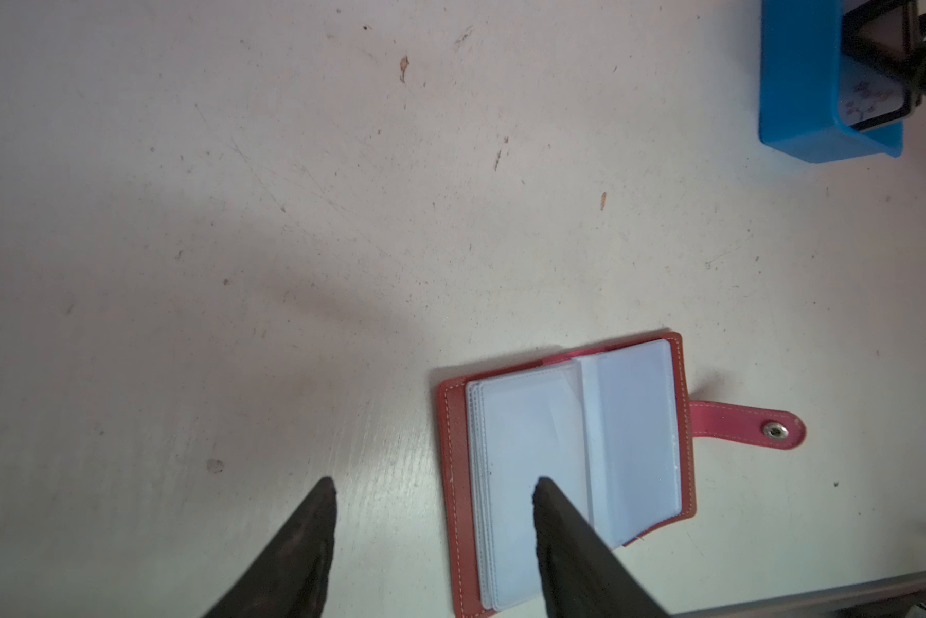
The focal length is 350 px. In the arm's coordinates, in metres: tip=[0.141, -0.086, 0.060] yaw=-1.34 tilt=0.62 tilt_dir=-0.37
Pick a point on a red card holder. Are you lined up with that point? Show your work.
Red card holder: pixel (752, 426)
Spot straight below the gripper: (383, 439)
Gap right in the image ~ 0.199 m
Gap up in the image ~ -0.009 m (measured parallel to the ground, though from here the point appears above the landing spot)
Image right, in the arm's axes = (cos(yaw), sin(yaw)) = (cos(-1.34), sin(-1.34)) = (0.229, -0.973)
Image up, in the arm's axes = (-sin(yaw), cos(yaw)) = (0.973, 0.229)
Move = gap right * image right + gap up * image up = 0.199 * (0.229, -0.973) + (-0.009) * (0.973, 0.229) = (0.037, -0.196) m
Goal = tip + move = (0.141, -0.086) + (0.037, -0.196) = (0.178, -0.282) m
Distance to move = sqrt(0.037**2 + (-0.196)**2) = 0.199 m
Lined up (within 0.02 m)? 0.199 >= 0.02, so no
